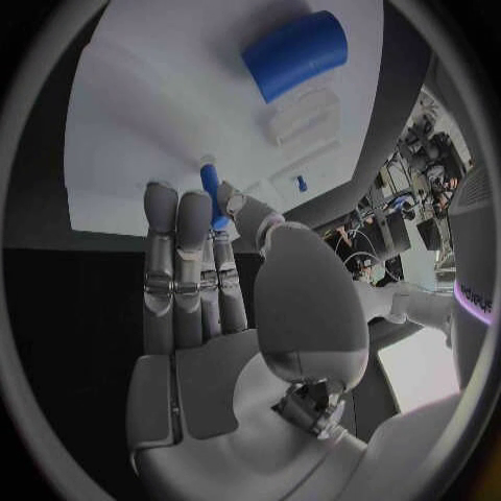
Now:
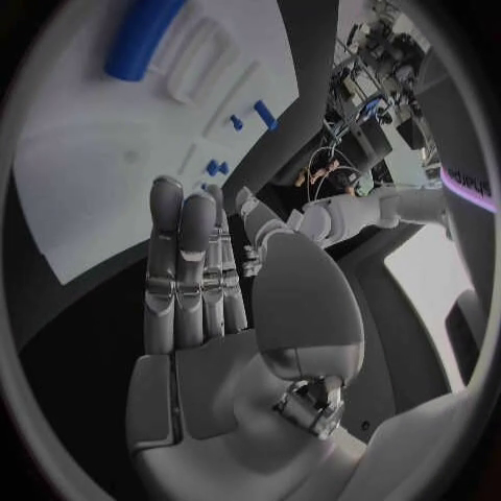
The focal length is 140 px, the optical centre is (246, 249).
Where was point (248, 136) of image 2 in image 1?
[301, 197]
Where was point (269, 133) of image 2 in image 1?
[317, 200]
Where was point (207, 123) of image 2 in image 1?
[278, 171]
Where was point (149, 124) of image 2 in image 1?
[238, 143]
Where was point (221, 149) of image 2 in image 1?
[275, 197]
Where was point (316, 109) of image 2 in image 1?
[358, 193]
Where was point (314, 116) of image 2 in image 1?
[353, 199]
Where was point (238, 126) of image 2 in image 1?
[302, 188]
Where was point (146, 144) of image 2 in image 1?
[224, 158]
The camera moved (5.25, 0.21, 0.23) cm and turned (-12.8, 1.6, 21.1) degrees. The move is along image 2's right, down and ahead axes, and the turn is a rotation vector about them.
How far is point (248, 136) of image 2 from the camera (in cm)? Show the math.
Match in image 1: (301, 197)
Lens distortion: too large to triangulate
Depth by eye ~ 24.6 cm
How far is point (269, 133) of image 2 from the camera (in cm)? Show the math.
Match in image 1: (317, 200)
Lens distortion: too large to triangulate
Depth by eye ~ 29.3 cm
